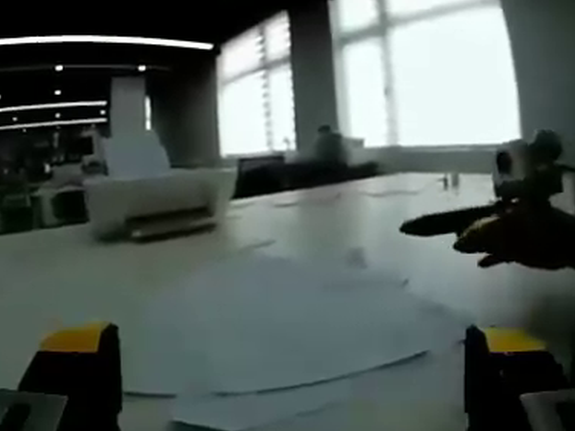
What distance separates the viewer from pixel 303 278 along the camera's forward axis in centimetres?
47.4

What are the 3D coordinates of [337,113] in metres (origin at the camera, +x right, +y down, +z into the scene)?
(0.513, -1.033, 3.158)

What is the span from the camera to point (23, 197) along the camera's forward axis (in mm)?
3786

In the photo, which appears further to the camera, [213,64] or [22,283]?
[213,64]

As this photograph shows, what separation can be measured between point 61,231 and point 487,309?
105.0 cm

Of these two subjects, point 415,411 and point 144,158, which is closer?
point 415,411

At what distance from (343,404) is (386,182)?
158.3 centimetres

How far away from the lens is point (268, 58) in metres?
3.779

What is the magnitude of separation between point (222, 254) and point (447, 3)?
9.118ft

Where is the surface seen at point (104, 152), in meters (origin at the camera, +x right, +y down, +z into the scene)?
(-0.611, -0.198, 0.938)

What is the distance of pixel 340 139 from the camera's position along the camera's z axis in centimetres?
257.0

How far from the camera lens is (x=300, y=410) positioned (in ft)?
0.689

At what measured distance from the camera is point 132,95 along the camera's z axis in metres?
5.067

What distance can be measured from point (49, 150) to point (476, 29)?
639.0cm

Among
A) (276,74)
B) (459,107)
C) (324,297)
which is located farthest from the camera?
(276,74)

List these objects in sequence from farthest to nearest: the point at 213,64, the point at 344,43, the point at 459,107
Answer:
the point at 213,64
the point at 344,43
the point at 459,107

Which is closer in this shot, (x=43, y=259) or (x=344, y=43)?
(x=43, y=259)

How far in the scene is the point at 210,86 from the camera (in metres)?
4.845

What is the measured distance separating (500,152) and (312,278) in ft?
1.015

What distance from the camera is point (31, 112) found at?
425.1 cm

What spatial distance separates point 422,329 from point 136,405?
27.7cm

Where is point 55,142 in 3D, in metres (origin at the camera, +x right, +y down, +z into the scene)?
(-4.215, -1.199, 4.639)

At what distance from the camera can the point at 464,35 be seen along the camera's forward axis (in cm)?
205.9
